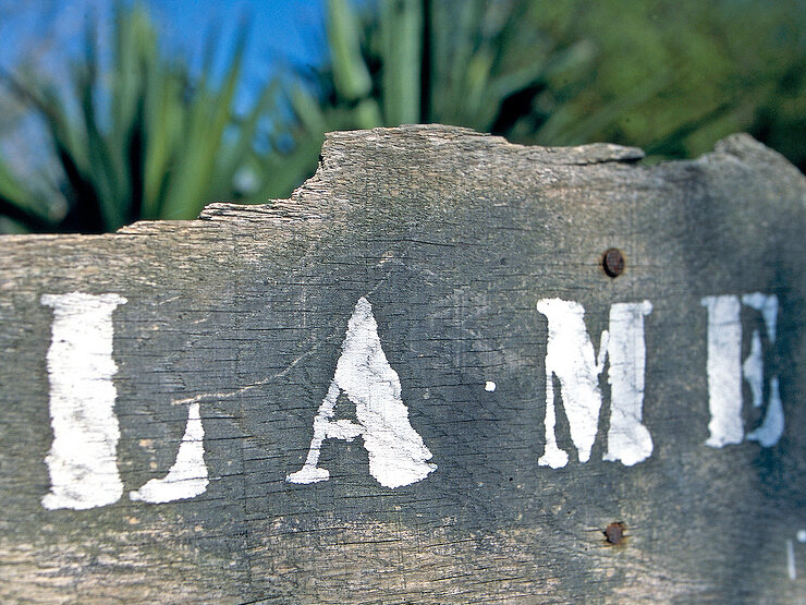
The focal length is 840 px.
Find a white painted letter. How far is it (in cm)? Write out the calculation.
Position in the image: (83, 401)
Edges: (83, 293), (83, 507)
Apparent size = 507 - 293 = 214 px
Real size ~ 7.8 cm
Depth = focal length * real size / apparent size = 840 * 7.8 / 214 = 30.6 cm
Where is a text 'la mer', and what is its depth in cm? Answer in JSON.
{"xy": [407, 448], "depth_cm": 34.3}
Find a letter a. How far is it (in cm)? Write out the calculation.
Position in the image: (369, 409)
Edges: (359, 299), (383, 485)
Apparent size = sqrt((383 - 359)**2 + (485 - 299)**2) = 188 px
Real size ~ 7.6 cm
Depth = focal length * real size / apparent size = 840 * 7.6 / 188 = 34.0 cm
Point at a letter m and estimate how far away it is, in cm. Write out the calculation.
Position in the image: (586, 382)
Edges: (581, 304), (605, 459)
Apparent size = sqrt((605 - 581)**2 + (459 - 304)**2) = 157 px
Real size ~ 6.9 cm
Depth = focal length * real size / apparent size = 840 * 6.9 / 157 = 36.9 cm
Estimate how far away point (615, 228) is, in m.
0.387
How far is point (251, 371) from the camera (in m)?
0.325
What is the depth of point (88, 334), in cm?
30.8
